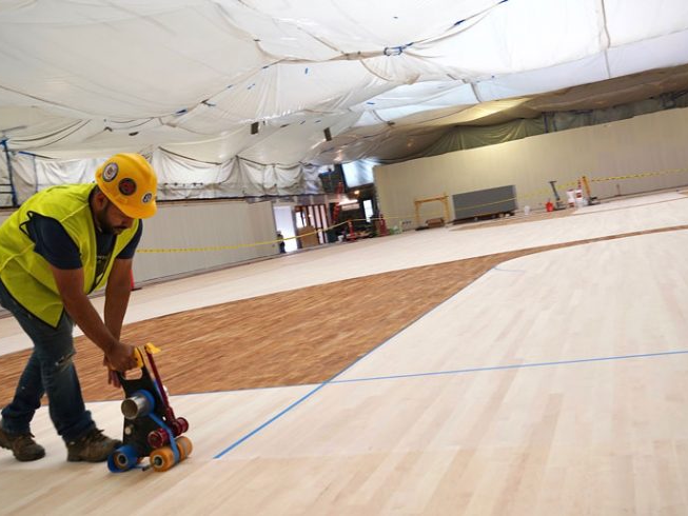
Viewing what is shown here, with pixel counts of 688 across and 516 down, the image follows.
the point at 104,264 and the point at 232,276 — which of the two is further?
the point at 232,276

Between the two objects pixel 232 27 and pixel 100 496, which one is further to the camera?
pixel 232 27

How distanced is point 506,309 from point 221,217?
59.1 ft

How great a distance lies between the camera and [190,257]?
19702 mm

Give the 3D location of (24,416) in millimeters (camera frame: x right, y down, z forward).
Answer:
(-1386, 688, 2562)

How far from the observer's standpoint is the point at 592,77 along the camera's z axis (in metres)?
20.2

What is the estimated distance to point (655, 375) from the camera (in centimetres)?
239

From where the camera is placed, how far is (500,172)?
28.0 metres

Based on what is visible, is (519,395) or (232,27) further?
(232,27)

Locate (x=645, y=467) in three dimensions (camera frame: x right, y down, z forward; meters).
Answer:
(0.79, 0.55, 1.62)

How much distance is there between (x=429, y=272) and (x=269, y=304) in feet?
6.80

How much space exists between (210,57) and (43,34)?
3059mm

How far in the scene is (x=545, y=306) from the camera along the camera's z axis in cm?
420

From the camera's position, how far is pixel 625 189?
26.4 metres

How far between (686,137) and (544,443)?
27.7 metres

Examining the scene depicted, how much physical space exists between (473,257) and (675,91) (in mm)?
22611

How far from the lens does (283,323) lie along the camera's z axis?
5250mm

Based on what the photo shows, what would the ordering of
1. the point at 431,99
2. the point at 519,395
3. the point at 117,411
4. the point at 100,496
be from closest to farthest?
the point at 100,496
the point at 519,395
the point at 117,411
the point at 431,99

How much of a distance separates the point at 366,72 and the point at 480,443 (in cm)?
1422

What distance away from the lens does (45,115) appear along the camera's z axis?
43.8 feet

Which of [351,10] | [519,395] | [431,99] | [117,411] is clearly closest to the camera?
[519,395]

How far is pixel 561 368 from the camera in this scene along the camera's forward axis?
2693mm

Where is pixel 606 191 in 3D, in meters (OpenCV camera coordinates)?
(11.44, -2.93, 26.77)
